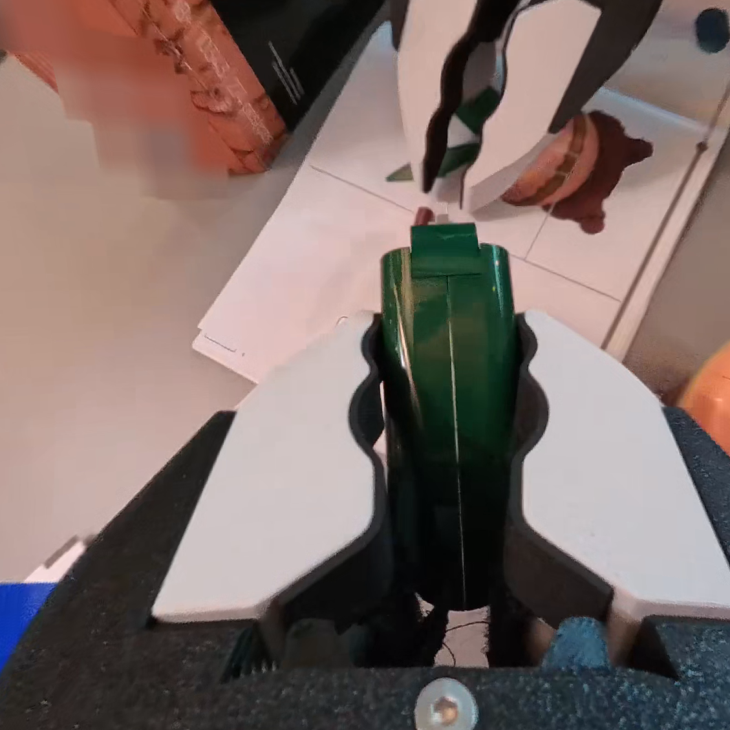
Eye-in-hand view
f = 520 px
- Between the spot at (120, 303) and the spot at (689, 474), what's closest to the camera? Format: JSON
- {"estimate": "spot at (689, 474)"}
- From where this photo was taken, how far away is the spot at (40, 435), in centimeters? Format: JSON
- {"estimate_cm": 26.5}
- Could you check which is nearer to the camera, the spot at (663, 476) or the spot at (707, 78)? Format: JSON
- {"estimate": "spot at (663, 476)"}
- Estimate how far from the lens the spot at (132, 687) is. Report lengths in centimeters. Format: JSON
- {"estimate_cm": 6.1}
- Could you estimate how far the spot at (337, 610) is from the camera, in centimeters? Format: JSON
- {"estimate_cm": 7.3}
